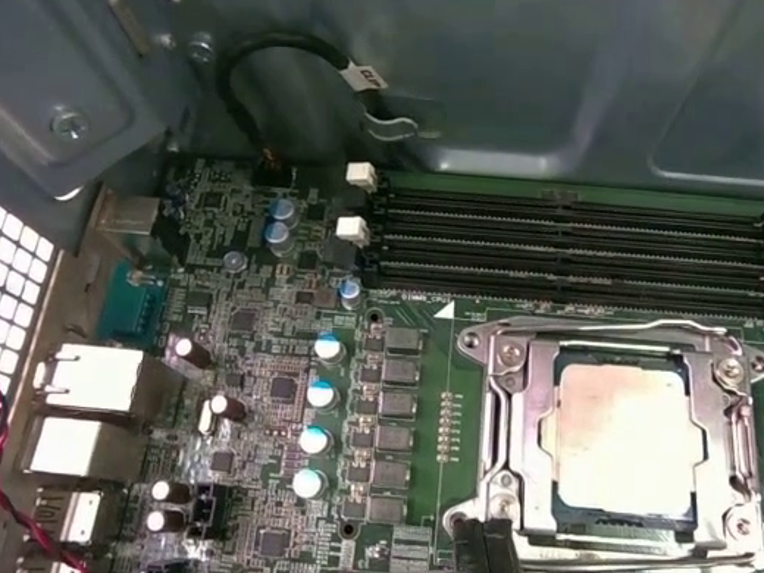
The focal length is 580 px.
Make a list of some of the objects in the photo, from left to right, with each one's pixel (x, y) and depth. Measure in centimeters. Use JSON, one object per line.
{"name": "silver cylindrical capacitor", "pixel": [157, 520], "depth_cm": 15.9}
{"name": "silver cylindrical capacitor", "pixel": [162, 491], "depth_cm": 16.2}
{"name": "silver cylindrical capacitor", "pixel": [188, 350], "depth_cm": 17.6}
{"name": "silver cylindrical capacitor", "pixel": [224, 406], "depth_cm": 17.1}
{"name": "silver cylindrical capacitor", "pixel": [278, 237], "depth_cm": 19.3}
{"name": "silver cylindrical capacitor", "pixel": [285, 210], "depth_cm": 19.6}
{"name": "silver cylindrical capacitor", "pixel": [307, 484], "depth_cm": 16.7}
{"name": "silver cylindrical capacitor", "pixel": [313, 440], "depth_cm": 17.2}
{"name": "silver cylindrical capacitor", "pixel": [321, 394], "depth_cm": 17.6}
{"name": "silver cylindrical capacitor", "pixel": [328, 347], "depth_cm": 18.1}
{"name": "silver cylindrical capacitor", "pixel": [350, 290], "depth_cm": 18.8}
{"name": "black RAM slot", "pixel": [510, 231], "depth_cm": 19.9}
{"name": "black RAM slot", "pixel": [576, 263], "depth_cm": 19.7}
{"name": "black RAM slot", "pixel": [710, 224], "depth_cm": 20.2}

